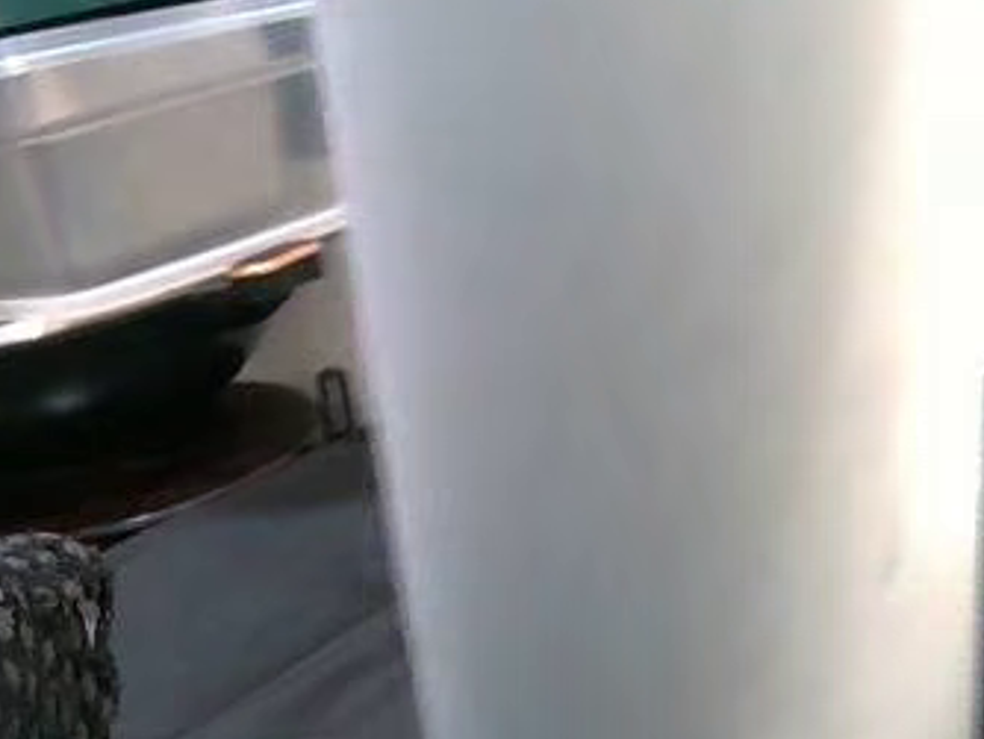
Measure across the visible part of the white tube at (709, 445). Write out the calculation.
Actual span ~ 3.6 cm
Opposite edges: (391, 493), (980, 406)
Span in the image = sqrt((980 - 391)**2 + (493 - 406)**2) = 595 px
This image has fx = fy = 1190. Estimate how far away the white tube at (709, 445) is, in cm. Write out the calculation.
Distance from the camera = focal length * actual span / span in the image = 1190 * 3.6 / 595 = 7.2 cm
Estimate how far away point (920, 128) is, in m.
0.065
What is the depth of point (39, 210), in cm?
66.6
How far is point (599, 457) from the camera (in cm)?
6.9
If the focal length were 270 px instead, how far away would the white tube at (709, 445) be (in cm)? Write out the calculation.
Distance from the camera = focal length * actual span / span in the image = 270 * 3.6 / 595 = 1.6 cm
